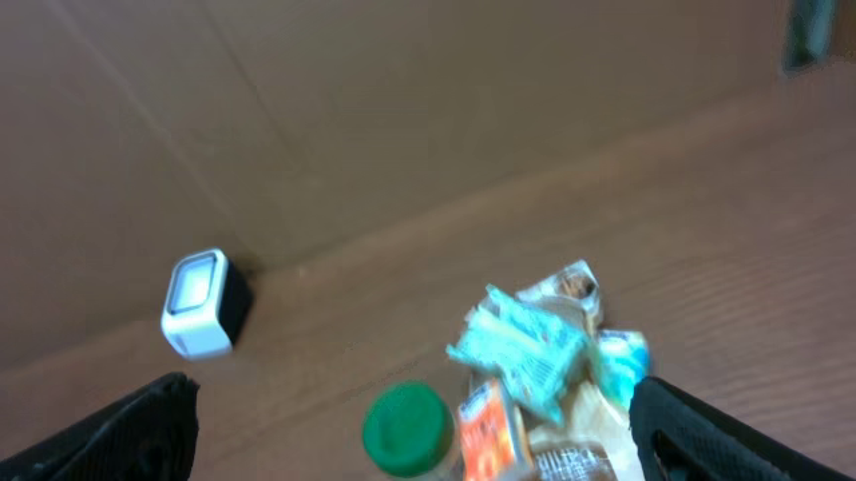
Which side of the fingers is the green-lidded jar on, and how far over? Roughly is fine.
Probably 1 centimeter to the left.
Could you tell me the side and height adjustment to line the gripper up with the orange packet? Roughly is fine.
Roughly 5 centimeters to the right and 18 centimeters down.
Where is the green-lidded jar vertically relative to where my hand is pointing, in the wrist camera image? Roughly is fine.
18 centimeters down in the tool frame.
